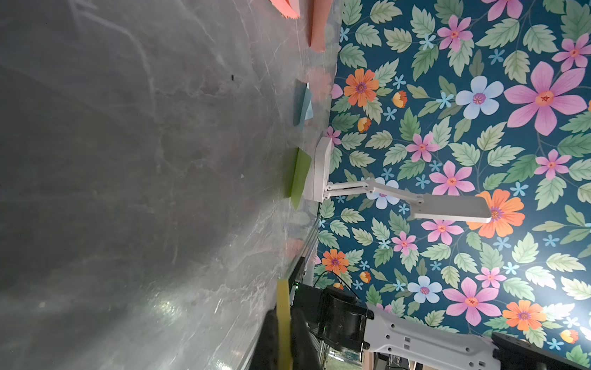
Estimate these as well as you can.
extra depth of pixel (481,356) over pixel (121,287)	240 millimetres
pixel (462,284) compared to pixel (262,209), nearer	pixel (262,209)
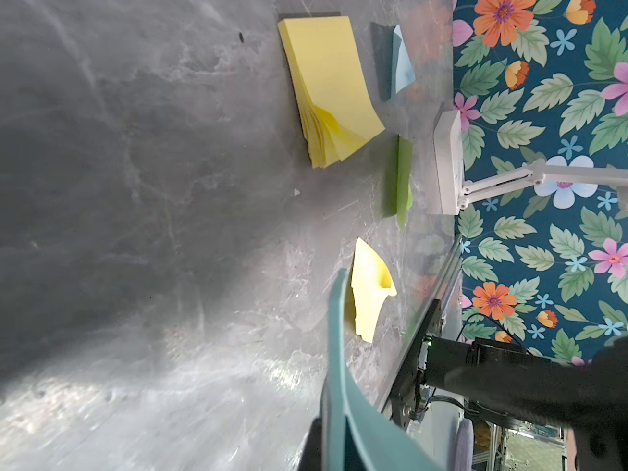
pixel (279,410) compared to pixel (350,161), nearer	pixel (279,410)
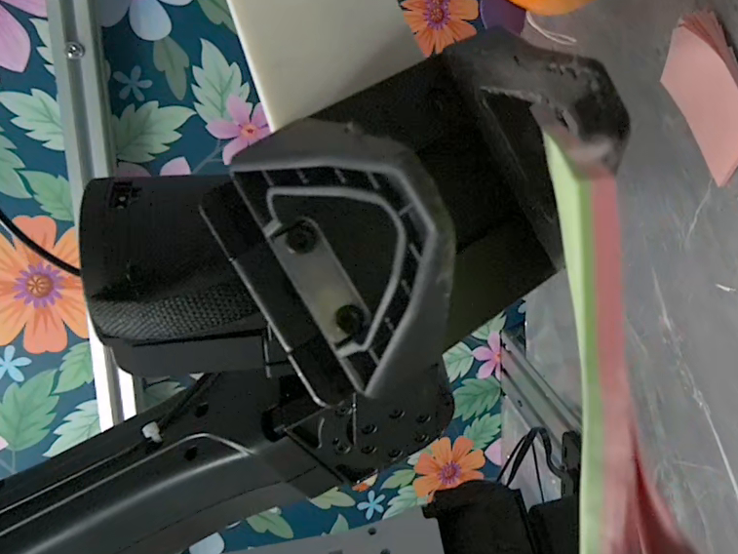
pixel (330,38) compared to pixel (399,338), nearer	pixel (399,338)
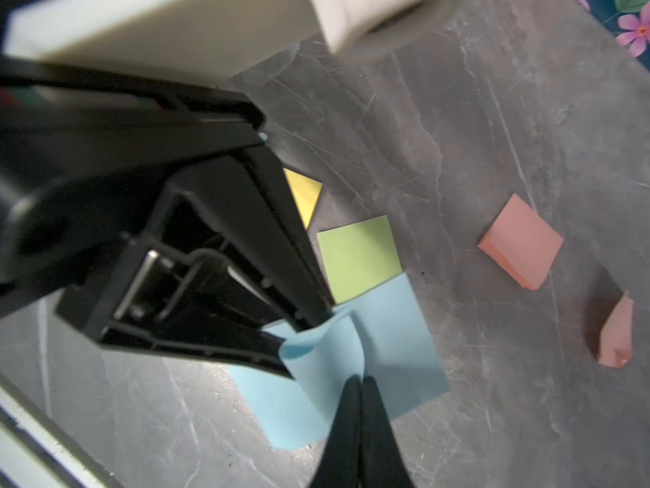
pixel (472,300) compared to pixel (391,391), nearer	pixel (391,391)
